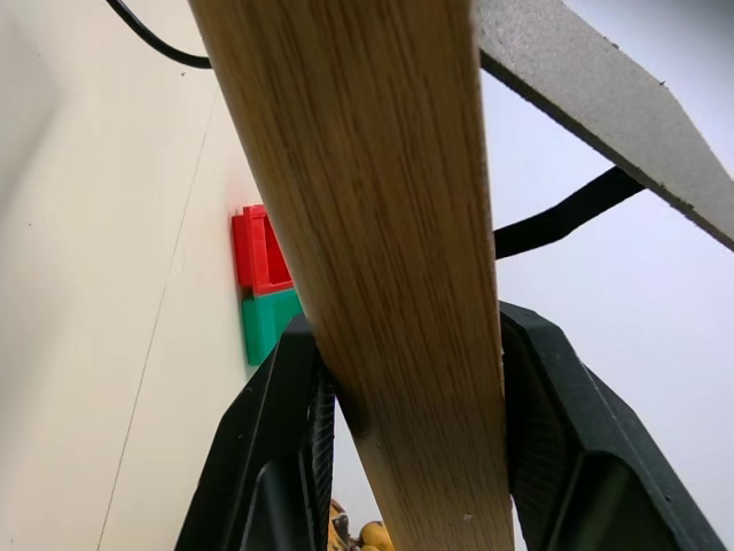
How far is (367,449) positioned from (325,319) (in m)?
0.028

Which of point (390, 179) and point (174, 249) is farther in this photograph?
point (174, 249)

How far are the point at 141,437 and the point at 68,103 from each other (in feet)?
0.668

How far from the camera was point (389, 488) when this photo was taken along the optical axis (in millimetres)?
85

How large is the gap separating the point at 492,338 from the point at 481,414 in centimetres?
1.5

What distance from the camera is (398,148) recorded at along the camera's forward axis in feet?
0.176

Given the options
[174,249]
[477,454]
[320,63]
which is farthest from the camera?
[174,249]

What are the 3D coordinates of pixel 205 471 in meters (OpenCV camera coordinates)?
(-0.021, 0.026, 0.060)

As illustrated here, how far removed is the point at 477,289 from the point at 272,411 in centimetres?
3.3

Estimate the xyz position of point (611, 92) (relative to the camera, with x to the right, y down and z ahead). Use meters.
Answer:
(0.051, -0.037, 0.091)

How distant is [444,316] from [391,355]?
0.010 m

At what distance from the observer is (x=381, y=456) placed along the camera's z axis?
3.11 inches

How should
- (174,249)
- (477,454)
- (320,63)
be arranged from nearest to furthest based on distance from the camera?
(320,63) < (477,454) < (174,249)

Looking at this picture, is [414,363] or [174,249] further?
[174,249]

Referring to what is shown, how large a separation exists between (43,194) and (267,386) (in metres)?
0.209

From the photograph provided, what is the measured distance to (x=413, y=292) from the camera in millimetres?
61

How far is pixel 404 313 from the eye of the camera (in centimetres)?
6.3

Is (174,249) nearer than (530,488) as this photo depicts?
No

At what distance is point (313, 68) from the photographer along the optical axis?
51mm

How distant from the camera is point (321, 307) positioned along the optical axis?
0.064 metres

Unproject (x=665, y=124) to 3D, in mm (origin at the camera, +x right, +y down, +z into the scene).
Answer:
(72, -35, 105)

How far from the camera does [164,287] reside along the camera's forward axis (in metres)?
0.337

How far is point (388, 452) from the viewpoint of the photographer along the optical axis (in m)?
0.078
